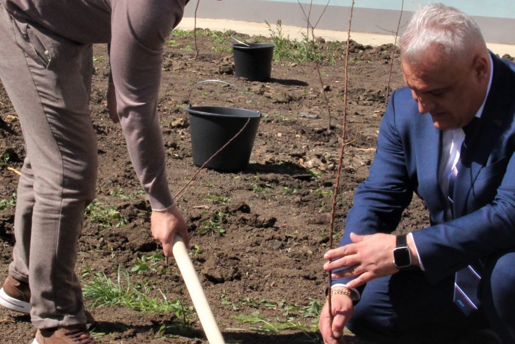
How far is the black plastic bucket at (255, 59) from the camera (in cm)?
741.0
